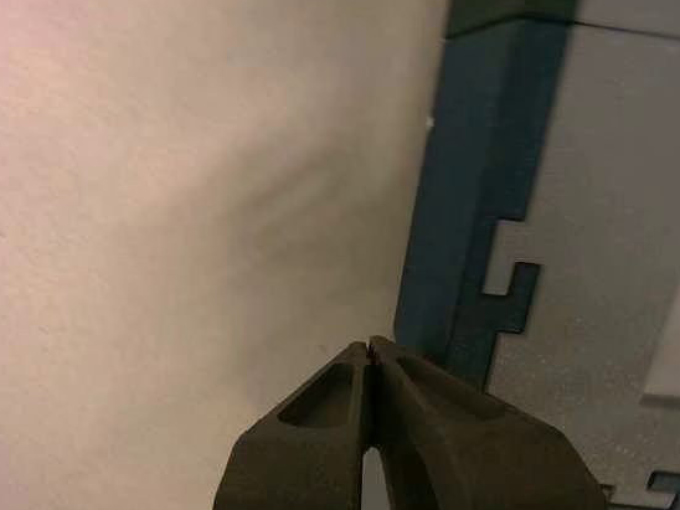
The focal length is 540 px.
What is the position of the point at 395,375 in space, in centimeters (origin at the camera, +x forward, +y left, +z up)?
(11.2, -1.2, -2.5)

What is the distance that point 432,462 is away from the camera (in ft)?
0.274

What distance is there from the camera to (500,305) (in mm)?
117

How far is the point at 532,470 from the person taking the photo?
0.240 feet

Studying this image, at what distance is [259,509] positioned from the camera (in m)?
0.069

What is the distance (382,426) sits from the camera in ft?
0.398

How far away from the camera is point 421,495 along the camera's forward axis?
4.08 inches

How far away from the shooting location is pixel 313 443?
0.082m

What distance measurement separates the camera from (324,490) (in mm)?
71

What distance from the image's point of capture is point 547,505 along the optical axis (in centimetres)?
6.9
